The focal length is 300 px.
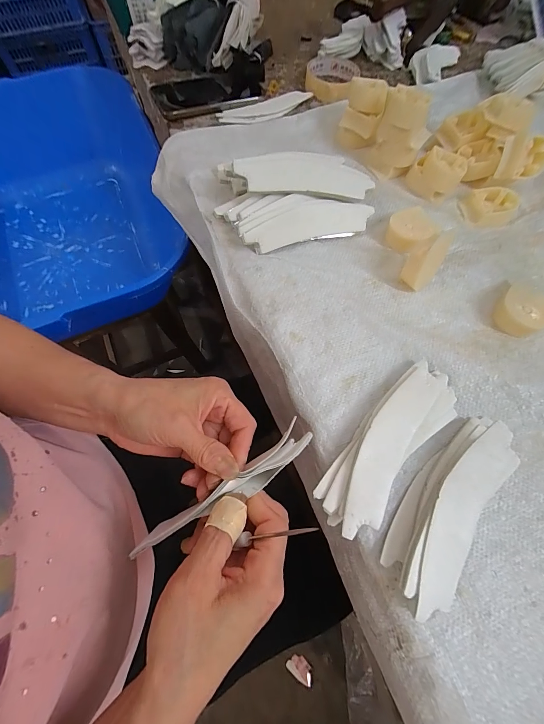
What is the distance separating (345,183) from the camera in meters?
0.348

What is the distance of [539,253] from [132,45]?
0.666m

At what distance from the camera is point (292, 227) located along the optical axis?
348 mm

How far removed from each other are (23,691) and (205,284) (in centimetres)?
111.1

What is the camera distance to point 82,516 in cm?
21.9

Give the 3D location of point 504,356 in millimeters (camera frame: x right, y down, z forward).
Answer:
(236, -6, 306)

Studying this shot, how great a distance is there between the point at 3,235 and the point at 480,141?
0.924 metres

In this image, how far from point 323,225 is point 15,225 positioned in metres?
0.737

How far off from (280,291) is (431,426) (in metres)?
0.199

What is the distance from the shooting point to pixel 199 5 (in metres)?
0.470

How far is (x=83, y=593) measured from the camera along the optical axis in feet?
0.649

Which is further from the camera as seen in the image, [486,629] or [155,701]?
[486,629]

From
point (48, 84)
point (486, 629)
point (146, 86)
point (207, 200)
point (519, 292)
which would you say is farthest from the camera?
point (48, 84)

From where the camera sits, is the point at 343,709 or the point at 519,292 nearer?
the point at 519,292

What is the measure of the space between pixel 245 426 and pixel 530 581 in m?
0.251

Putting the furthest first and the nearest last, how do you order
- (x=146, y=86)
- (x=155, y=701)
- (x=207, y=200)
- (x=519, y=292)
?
(x=146, y=86) > (x=207, y=200) > (x=519, y=292) > (x=155, y=701)

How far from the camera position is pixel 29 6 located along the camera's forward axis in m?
1.181

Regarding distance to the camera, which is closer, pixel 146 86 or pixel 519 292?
pixel 519 292

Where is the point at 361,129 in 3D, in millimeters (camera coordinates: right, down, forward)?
(125, -324, 420)

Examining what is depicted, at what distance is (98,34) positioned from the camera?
1.294 m

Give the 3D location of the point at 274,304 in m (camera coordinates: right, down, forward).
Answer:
(0.003, -0.062, 0.325)

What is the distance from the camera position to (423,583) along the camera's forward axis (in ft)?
0.698

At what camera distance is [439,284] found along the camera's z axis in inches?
13.60
